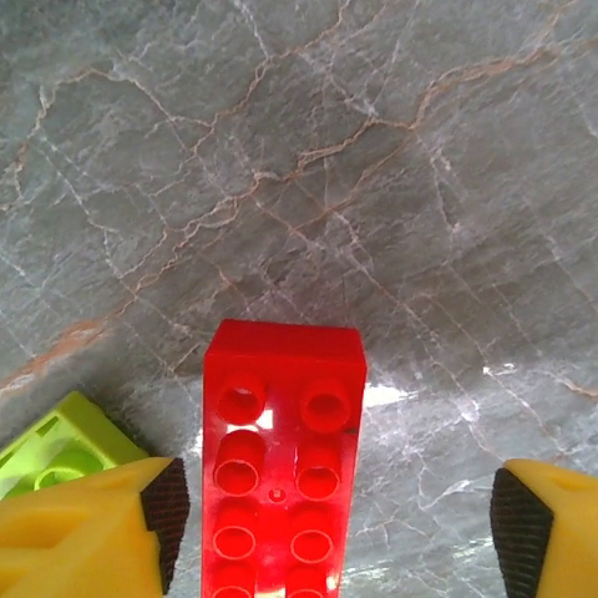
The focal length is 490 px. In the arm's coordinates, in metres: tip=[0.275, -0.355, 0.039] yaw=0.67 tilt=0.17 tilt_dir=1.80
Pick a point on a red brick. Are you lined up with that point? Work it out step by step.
Red brick: at (282, 461)
Where the gripper would land: (337, 466)
Gap right in the image ≈ -0.011 m
Gap up in the image ≈ 0.000 m
Image right, in the arm's axes = (cos(yaw), sin(yaw)) = (cos(0.67), sin(0.67)) = (0.784, 0.621)
Image up, in the arm's axes = (-sin(yaw), cos(yaw)) = (-0.621, 0.784)
Move = gap right × image right + gap up × image up = -0.011 × (0.784, 0.621) + 0.000 × (-0.621, 0.784) = (-0.009, -0.007) m
New position = tip + move = (0.275, -0.355) + (-0.009, -0.007) = (0.266, -0.362) m
Length of the move = √((-0.009)² + (-0.007)²) = 0.011 m
Lined up (within 0.02 m)? 0.011 < 0.02, so yes
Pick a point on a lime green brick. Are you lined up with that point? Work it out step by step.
Lime green brick: at (34, 459)
Where the gripper would land: (337, 466)
Gap right in the image ≈ -0.068 m
Gap up in the image ≈ -0.004 m
Image right, in the arm's axes = (cos(yaw), sin(yaw)) = (cos(0.67), sin(0.67)) = (0.784, 0.621)
Image up, in the arm's axes = (-sin(yaw), cos(yaw)) = (-0.621, 0.784)
Move = gap right × image right + gap up × image up = -0.068 × (0.784, 0.621) + (-0.004) × (-0.621, 0.784) = (-0.051, -0.045) m
New position = tip + move = (0.275, -0.355) + (-0.051, -0.045) = (0.224, -0.400) m
Length of the move = √((-0.051)² + (-0.045)²) = 0.068 m
Lined up (within 0.02 m)? 0.068 ≥ 0.02, so no
